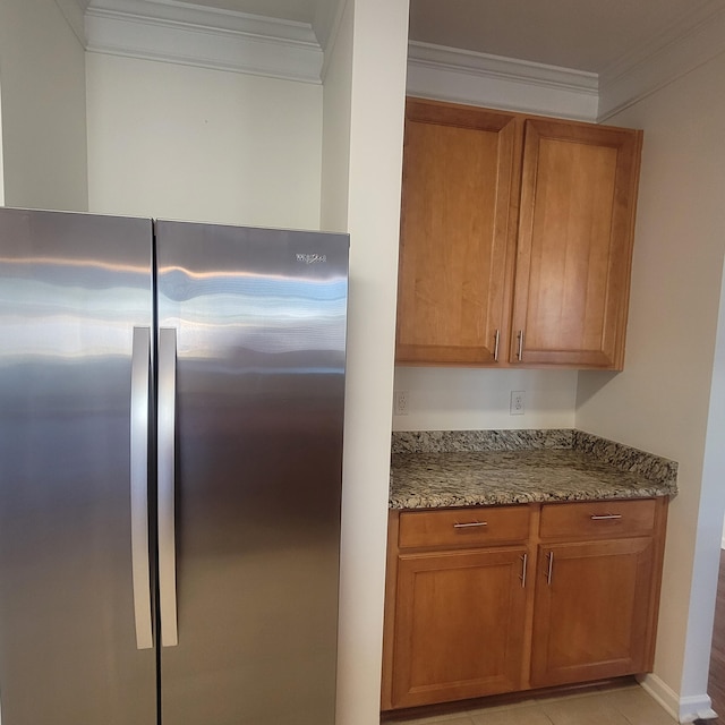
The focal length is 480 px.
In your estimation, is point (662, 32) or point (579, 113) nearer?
point (662, 32)

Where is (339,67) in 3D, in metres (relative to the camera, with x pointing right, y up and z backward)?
(-0.08, 1.06, -1.71)

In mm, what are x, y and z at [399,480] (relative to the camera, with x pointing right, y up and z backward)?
(144, -462, -1855)

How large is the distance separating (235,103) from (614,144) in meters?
1.63

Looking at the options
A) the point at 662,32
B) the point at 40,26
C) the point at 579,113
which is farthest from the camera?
the point at 579,113

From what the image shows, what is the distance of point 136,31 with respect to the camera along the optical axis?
6.10 feet

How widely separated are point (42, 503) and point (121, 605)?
33 cm

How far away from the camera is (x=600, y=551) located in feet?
6.22

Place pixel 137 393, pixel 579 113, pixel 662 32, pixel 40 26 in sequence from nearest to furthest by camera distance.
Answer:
pixel 137 393
pixel 40 26
pixel 662 32
pixel 579 113

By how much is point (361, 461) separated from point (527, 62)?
76.1 inches

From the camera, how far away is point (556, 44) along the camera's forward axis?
2014 mm

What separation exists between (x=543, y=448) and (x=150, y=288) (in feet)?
6.63

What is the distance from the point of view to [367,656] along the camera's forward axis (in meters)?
1.64

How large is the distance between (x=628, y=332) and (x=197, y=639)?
2.05m

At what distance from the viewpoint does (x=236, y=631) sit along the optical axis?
1.30 m

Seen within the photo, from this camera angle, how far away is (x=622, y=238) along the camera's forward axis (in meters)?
2.12

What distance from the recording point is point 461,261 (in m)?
1.94

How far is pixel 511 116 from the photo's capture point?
1924mm

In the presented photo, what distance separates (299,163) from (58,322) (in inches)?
50.8

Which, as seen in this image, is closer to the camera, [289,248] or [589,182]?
[289,248]

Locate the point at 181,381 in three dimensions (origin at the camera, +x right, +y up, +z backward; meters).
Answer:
(-0.45, -0.05, -1.20)

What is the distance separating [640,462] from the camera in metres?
2.04

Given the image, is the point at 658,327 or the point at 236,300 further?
the point at 658,327
